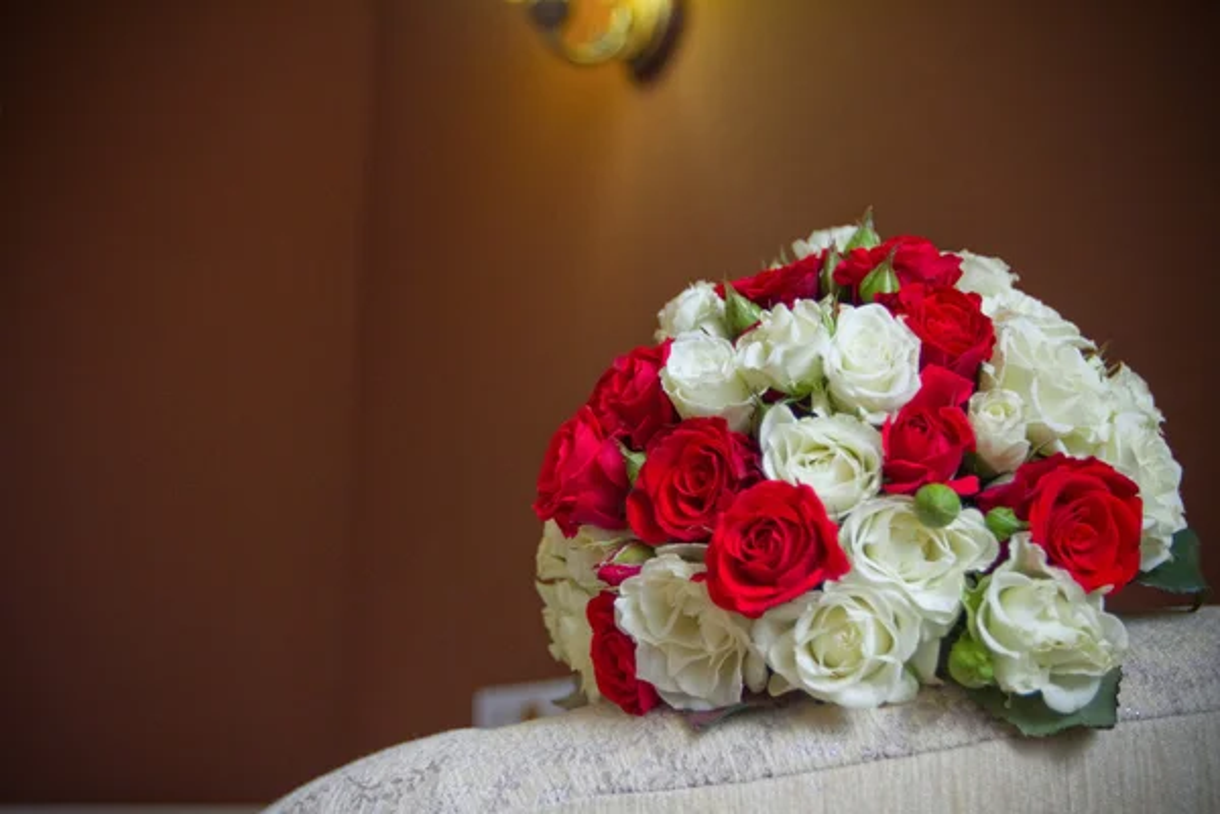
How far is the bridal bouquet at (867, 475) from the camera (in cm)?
60.9
